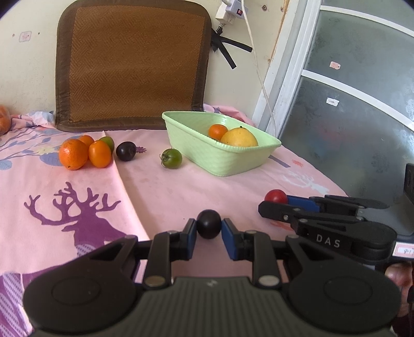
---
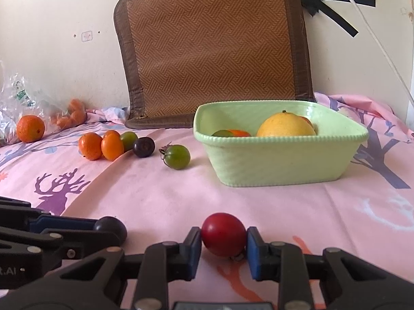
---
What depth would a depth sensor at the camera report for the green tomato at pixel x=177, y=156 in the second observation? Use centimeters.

approx. 27.4cm

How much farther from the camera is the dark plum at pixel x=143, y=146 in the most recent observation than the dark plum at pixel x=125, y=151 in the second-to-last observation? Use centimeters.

7.0cm

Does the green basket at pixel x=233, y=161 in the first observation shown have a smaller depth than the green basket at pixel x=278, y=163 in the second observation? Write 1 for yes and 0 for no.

0

